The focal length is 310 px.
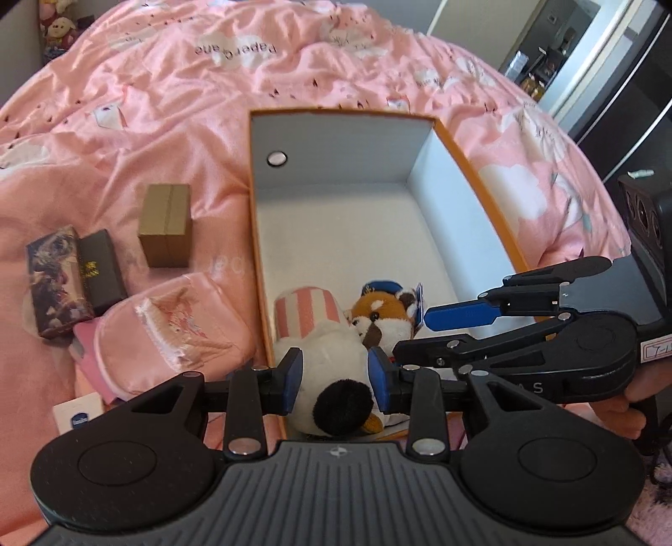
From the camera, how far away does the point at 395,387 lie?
10.2 cm

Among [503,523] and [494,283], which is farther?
[494,283]

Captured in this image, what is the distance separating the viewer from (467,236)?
31.3cm

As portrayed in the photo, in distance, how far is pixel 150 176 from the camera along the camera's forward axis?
0.29m

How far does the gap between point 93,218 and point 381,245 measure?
1.096ft

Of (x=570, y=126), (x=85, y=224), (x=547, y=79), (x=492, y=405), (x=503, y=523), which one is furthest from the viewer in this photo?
(x=547, y=79)

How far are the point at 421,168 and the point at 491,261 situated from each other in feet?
0.52

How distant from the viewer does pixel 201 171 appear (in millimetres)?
316

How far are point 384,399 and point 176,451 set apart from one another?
7.3 cm

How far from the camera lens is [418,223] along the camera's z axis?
1.270 feet

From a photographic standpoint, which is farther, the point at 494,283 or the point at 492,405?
the point at 494,283

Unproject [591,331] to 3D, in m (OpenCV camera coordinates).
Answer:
(0.124, 0.025, 0.114)

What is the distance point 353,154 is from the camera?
0.35 m

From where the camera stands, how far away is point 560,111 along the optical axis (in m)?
2.07

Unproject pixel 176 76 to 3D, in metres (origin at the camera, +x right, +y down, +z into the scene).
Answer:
(-0.274, -0.347, 0.397)

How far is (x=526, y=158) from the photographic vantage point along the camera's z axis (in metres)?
0.35

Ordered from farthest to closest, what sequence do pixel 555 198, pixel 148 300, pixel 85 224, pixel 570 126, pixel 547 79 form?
pixel 547 79 → pixel 570 126 → pixel 555 198 → pixel 85 224 → pixel 148 300

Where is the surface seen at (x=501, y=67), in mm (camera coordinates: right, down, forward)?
(1344, -1733, 1851)

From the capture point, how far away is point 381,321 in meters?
0.25

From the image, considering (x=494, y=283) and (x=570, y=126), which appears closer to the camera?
(x=494, y=283)

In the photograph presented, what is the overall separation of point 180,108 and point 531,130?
2.174ft

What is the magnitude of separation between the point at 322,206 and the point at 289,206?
41mm

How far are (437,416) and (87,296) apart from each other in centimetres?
27.4
